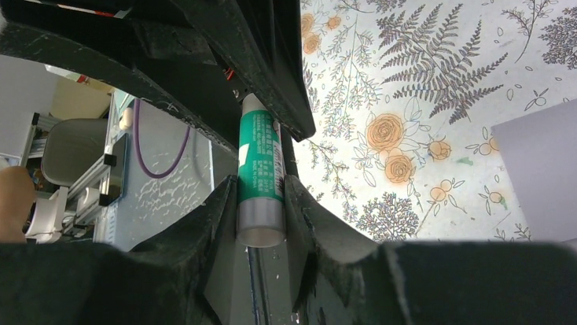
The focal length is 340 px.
Operator: Distance of the white-capped glue stick at x=261, y=223 from the lens?
(A) 4.9 inches
(B) 9.0 inches
(C) 1.4 inches
(D) 2.6 inches
Robot: (A) 4.9 inches
